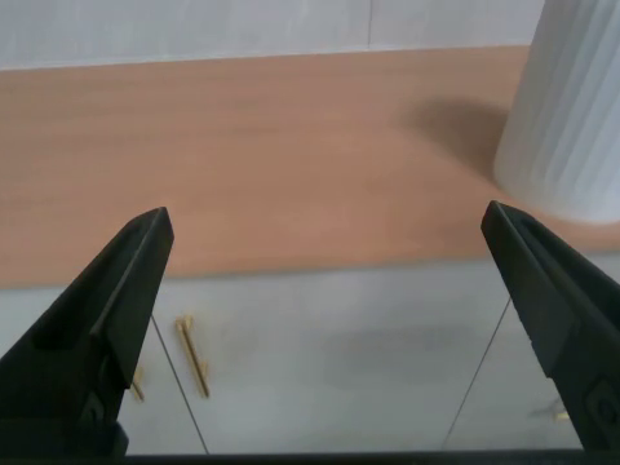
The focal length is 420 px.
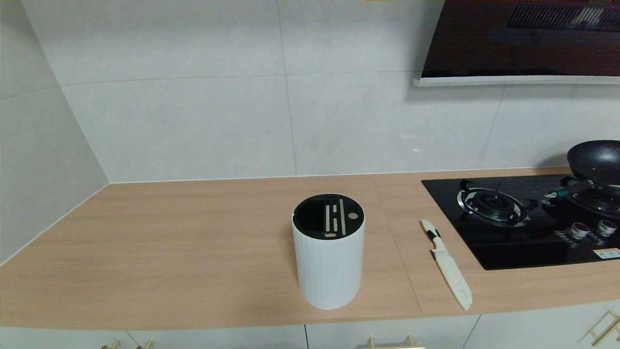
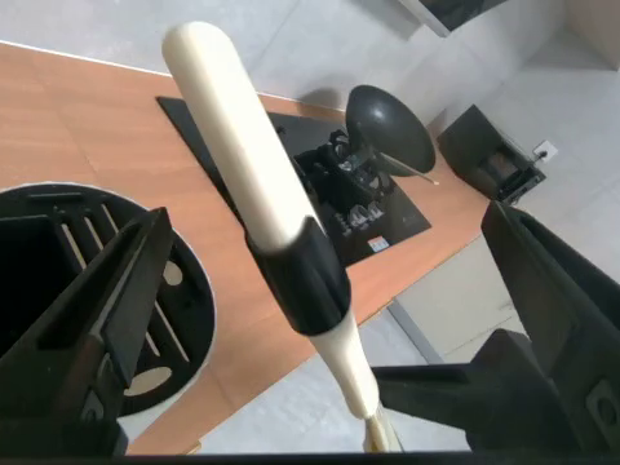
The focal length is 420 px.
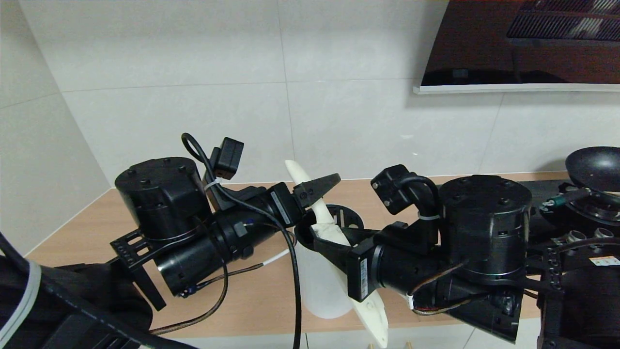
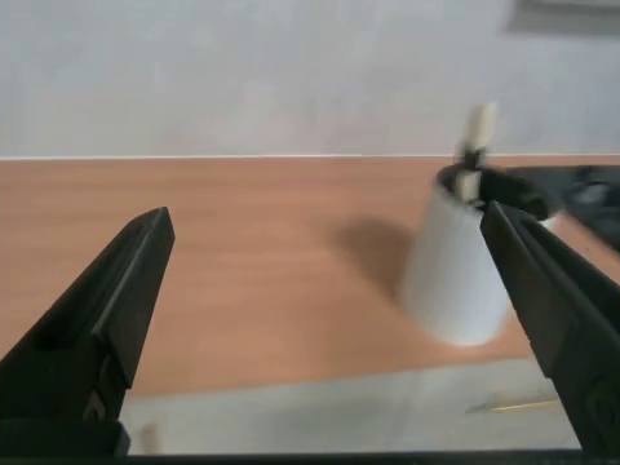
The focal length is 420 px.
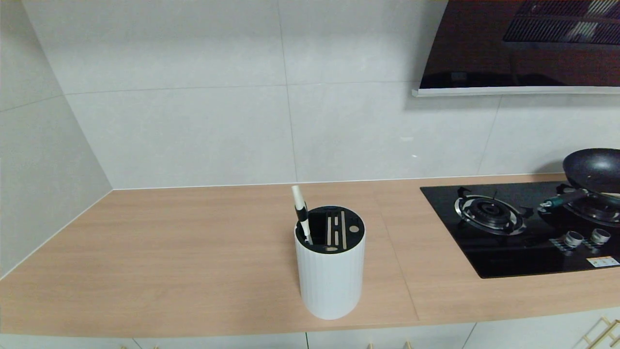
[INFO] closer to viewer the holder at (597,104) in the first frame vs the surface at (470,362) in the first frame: The holder at (597,104) in the first frame.
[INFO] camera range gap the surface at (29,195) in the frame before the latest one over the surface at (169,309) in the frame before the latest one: 7 inches.
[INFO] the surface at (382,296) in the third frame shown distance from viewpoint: 28 inches.
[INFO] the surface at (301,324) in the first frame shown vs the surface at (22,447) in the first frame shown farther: The surface at (301,324) in the first frame shown.
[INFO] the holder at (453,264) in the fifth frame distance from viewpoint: 19 inches.
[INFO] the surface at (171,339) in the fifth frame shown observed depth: 20 inches.
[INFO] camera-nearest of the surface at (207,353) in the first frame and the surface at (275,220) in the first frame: The surface at (275,220) in the first frame.
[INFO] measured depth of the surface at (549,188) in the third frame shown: 64 inches.
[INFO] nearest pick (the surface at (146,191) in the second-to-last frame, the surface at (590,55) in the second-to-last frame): The surface at (146,191) in the second-to-last frame.
